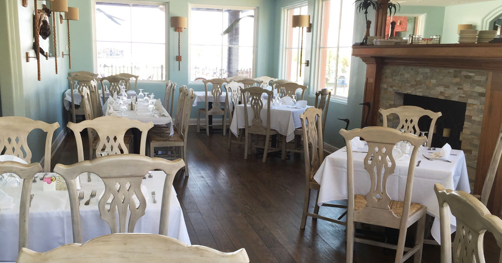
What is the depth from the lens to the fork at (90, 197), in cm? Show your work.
Edges: (95, 190), (86, 205)
Real size across the view ≈ 8.7 cm
Size in pixels = √((95 - 86)² + (205 - 190)²) = 17 px
Focal length ≈ 420 px
Distance from the camera = focal length × real size / size in pixels = 420 × 8.7 / 17 = 214.9 cm
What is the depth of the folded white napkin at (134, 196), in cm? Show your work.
Edges: (99, 196), (149, 196)
Real size across the view ≈ 23.9 cm
Size in pixels = 149 - 99 = 50 px
Distance from the camera = focal length × real size / size in pixels = 420 × 23.9 / 50 = 200.8 cm
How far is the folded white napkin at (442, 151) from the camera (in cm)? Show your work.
Edges: (432, 157), (449, 144)
Real size across the view ≈ 16.2 cm
Size in pixels = √((449 - 432)² + (157 - 144)²) = 21 px
Distance from the camera = focal length × real size / size in pixels = 420 × 16.2 / 21 = 324.0 cm
